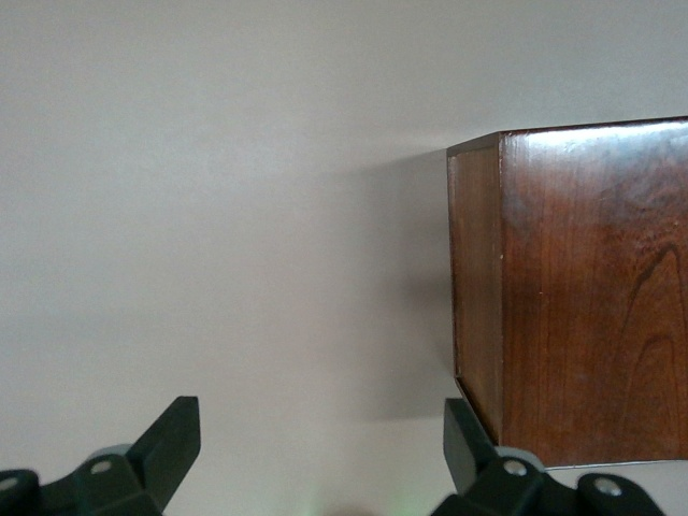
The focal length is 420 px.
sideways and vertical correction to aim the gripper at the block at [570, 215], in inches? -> Right 8.5 in; up 3.4 in
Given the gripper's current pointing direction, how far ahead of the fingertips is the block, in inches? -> 8.9 in
